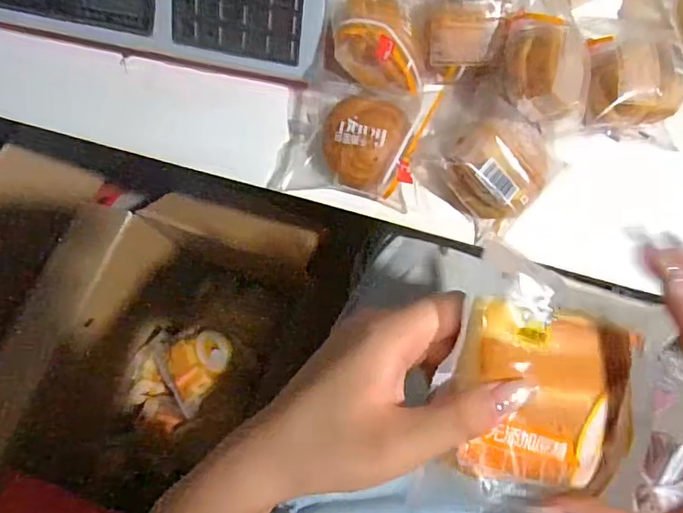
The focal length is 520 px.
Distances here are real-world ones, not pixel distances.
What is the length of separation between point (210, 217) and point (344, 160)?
319 mm

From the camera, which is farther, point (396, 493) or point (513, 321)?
point (396, 493)

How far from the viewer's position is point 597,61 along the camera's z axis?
0.41 m

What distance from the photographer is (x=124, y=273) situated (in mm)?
706

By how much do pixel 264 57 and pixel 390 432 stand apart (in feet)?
1.22

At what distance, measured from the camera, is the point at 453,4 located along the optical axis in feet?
1.40

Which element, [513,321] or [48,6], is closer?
[513,321]

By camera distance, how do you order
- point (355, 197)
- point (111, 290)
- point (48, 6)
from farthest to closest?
point (111, 290) > point (48, 6) > point (355, 197)

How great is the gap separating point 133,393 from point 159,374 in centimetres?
4.2

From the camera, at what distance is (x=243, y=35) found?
0.46 meters

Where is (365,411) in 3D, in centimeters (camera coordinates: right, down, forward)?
(1.0, 6.0, 20.1)

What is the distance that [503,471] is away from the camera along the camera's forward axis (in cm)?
20.5

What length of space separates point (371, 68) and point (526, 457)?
327mm

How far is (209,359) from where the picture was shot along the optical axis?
0.75 metres

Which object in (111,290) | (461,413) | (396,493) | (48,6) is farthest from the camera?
(111,290)

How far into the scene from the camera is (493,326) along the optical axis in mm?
205

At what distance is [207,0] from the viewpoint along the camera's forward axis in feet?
1.51

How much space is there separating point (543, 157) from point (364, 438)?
302mm

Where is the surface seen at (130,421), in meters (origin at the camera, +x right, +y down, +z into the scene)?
(-0.300, 0.241, 0.799)

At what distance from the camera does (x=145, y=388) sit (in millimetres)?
803

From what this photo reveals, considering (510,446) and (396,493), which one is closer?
(510,446)

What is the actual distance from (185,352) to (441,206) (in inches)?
18.51

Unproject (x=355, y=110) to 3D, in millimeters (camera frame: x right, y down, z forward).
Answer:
(14, -120, 434)
